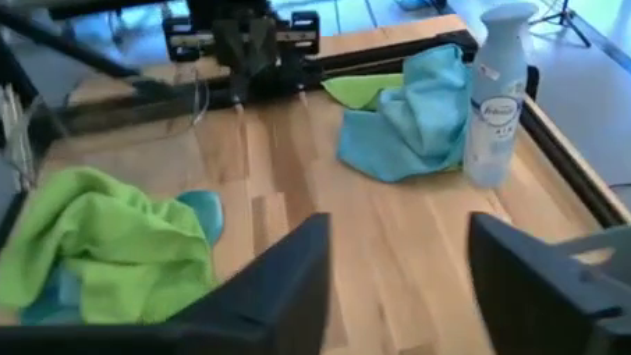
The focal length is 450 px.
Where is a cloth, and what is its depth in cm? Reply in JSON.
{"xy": [121, 241], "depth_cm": 47.4}
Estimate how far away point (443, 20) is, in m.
0.934
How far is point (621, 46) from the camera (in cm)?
247.0
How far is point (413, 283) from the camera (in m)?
0.500
